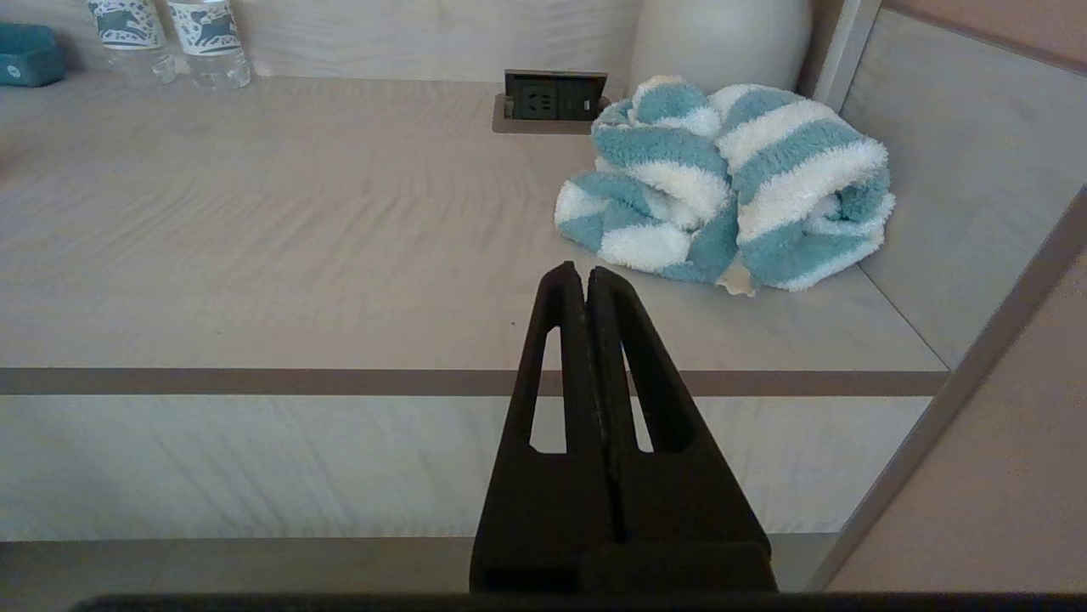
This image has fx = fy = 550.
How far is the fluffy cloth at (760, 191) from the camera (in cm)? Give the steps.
Actual size ≈ 19.6 cm
Opposite edges: (599, 155), (885, 220)
Size in the image = sqrt((885 - 599)^2 + (220 - 155)^2) = 293 px
Distance from the camera = focal length * actual size / size in the image = 550 * 19.6 / 293 = 36.8 cm
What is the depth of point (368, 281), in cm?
37.4
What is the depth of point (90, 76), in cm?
68.2
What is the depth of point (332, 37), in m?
0.686
